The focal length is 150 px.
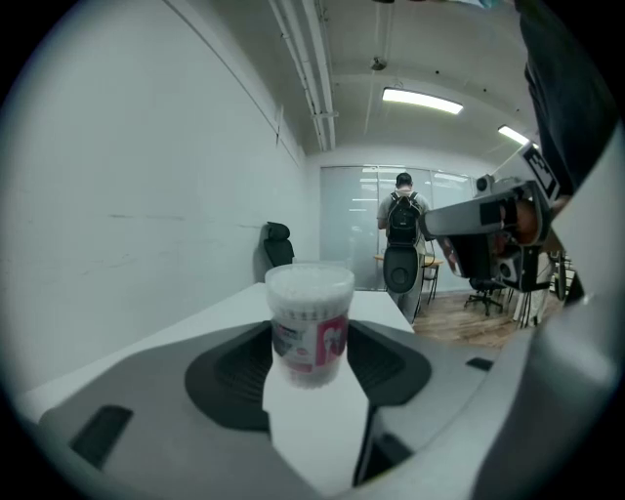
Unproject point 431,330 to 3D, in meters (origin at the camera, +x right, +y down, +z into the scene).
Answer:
(1.392, 0.939, 1.306)

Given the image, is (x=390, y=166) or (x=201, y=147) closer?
(x=201, y=147)

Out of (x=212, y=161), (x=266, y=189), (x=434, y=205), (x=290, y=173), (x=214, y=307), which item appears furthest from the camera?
(x=434, y=205)

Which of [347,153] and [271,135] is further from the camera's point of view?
[347,153]

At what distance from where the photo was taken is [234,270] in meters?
0.89

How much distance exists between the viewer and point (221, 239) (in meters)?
0.77

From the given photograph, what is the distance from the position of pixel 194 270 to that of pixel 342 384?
740 mm

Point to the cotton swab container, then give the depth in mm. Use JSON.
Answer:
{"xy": [310, 323], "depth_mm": 70}

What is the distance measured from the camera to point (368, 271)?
264.0cm

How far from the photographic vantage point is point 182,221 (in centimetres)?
52.1

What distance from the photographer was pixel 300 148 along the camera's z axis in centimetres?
227.4

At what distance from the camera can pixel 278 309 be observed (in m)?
0.07

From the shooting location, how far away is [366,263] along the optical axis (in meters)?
2.64

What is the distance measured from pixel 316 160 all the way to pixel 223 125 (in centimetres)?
231.9

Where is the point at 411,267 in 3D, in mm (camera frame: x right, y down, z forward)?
(798, 135, 1038)

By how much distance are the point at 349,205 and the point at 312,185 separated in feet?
2.66

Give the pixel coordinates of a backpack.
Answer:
(402,219)

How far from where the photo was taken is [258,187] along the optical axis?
3.734 feet

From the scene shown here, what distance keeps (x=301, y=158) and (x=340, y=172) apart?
78.7cm
